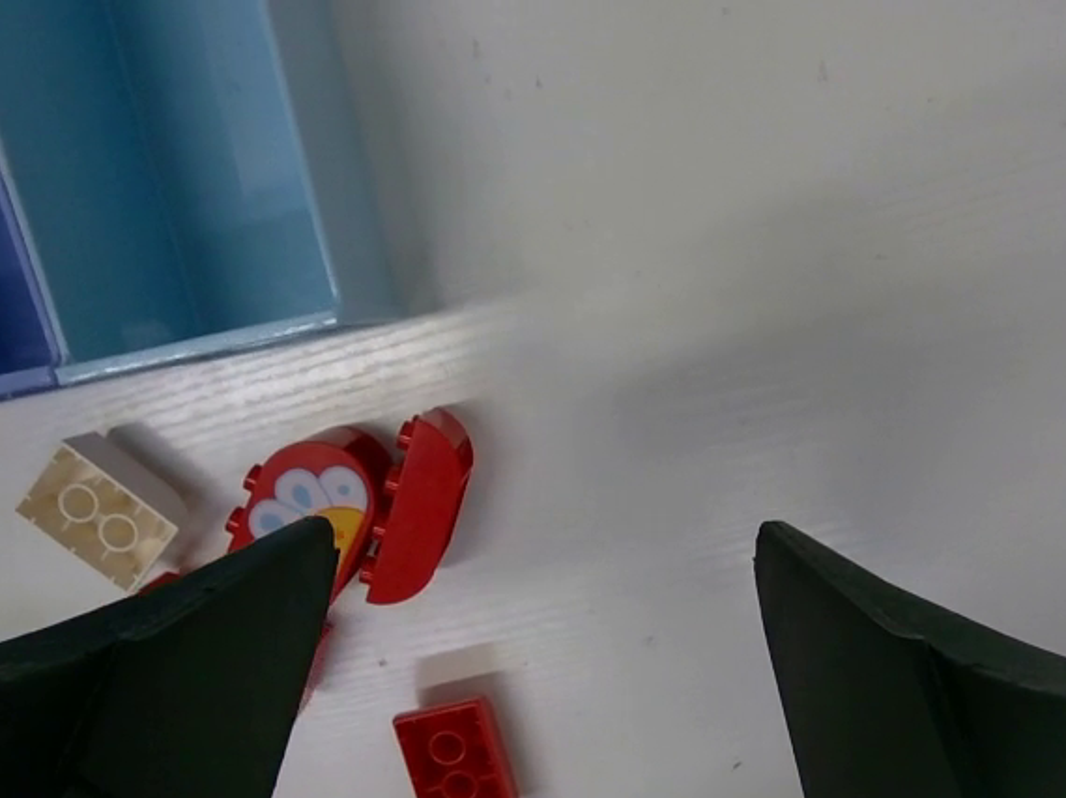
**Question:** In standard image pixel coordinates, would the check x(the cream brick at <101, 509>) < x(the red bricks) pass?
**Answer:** yes

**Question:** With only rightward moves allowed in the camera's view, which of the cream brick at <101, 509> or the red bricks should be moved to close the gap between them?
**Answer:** the cream brick

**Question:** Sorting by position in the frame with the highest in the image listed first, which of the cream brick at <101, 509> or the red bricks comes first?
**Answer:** the cream brick

